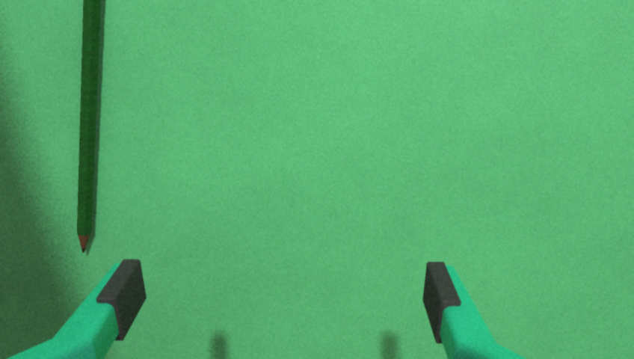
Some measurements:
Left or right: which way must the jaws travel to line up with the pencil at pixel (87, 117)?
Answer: left
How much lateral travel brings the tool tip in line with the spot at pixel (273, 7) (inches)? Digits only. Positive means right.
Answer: -0.4
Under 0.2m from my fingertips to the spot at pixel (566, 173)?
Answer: yes
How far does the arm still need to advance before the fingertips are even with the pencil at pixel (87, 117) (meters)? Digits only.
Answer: 0.098
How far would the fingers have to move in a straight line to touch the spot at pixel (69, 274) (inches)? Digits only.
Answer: 7.0
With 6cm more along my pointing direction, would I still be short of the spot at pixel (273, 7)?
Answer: yes
